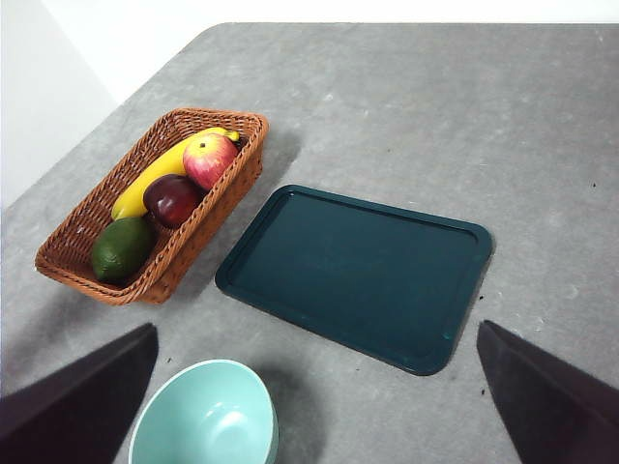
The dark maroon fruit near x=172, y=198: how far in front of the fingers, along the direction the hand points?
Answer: About 39.1 centimetres, forward only.
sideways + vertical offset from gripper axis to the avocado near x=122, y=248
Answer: You'd move 22.1 centimetres left and 12.7 centimetres down.
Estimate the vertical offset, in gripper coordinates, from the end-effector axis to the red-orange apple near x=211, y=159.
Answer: Move 4.0 centimetres down.
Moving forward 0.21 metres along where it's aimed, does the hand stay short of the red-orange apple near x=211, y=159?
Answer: yes
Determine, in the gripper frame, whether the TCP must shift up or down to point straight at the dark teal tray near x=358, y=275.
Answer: Move the gripper down.
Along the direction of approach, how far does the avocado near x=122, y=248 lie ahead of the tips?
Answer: Approximately 35.2 centimetres.
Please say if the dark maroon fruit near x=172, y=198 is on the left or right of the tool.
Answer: Left, judging by the image.
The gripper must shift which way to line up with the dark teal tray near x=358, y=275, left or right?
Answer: right
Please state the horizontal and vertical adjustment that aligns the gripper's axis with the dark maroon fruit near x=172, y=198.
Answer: Go 17.1 centimetres left and 7.9 centimetres down.
